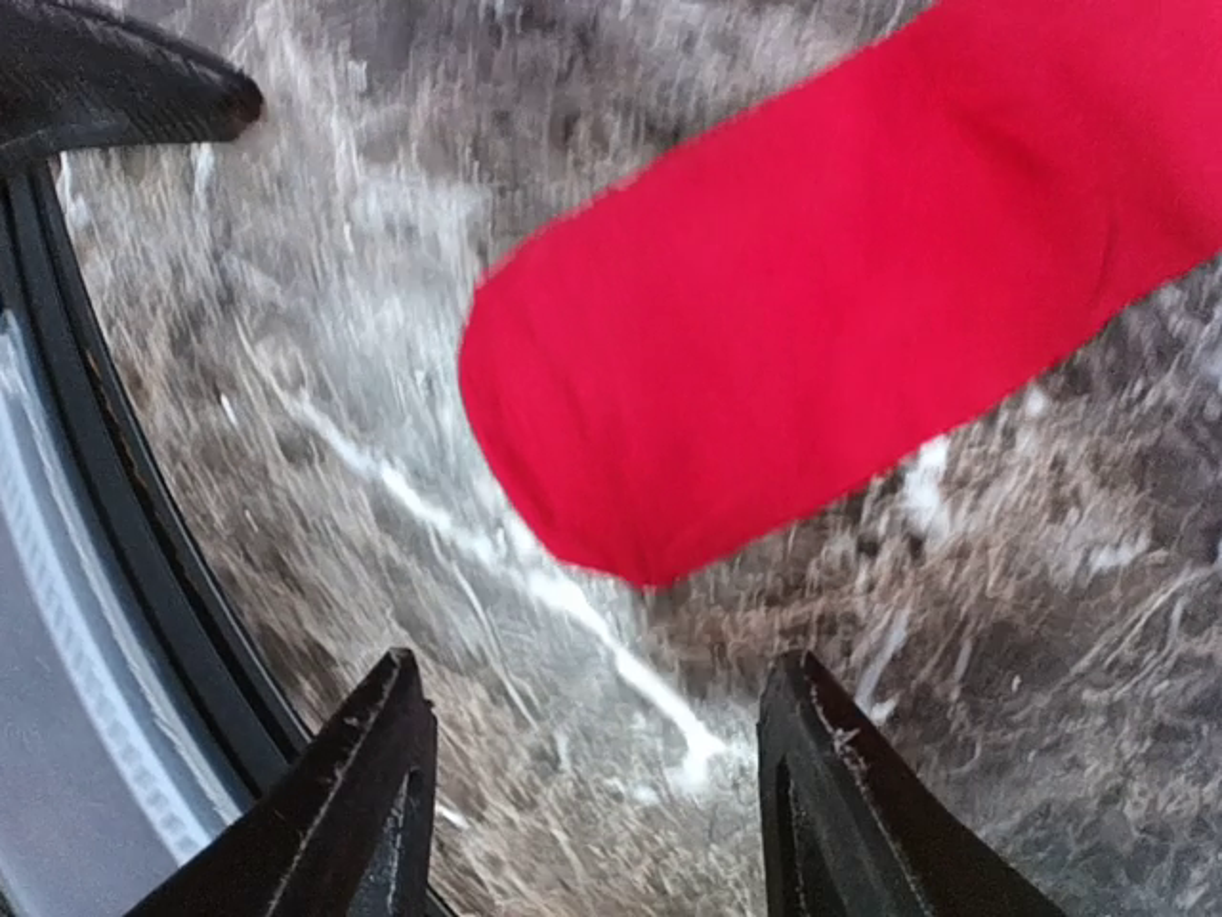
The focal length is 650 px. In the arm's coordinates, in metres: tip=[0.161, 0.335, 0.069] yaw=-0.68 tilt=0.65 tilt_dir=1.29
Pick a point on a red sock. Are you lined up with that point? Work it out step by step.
Red sock: at (842, 272)
Going straight down, the gripper lands at: (678, 598)
Error right in the picture ≈ 0.034 m
Error up in the picture ≈ 0.066 m
Picture right, in the arm's axes = (cos(yaw), sin(yaw)) = (cos(-0.68), sin(-0.68)) = (0.778, -0.629)
Picture up, in the arm's axes = (-sin(yaw), cos(yaw)) = (0.629, 0.778)
Move = error right × picture right + error up × picture up = 0.034 × (0.778, -0.629) + 0.066 × (0.629, 0.778) = (0.068, 0.030) m
Goal = tip + move = (0.161, 0.335) + (0.068, 0.030) = (0.229, 0.365) m
Length of the move = √(0.068² + 0.030²) = 0.074 m
Lined up (within 0.02 m)? 0.074 ≥ 0.02, so no
